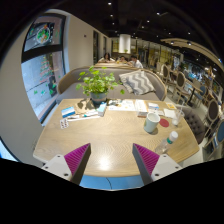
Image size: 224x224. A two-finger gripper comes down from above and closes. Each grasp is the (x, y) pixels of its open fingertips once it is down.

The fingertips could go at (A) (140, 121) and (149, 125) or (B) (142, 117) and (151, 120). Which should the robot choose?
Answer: B

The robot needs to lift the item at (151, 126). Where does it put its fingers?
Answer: [[145, 117], [158, 123]]

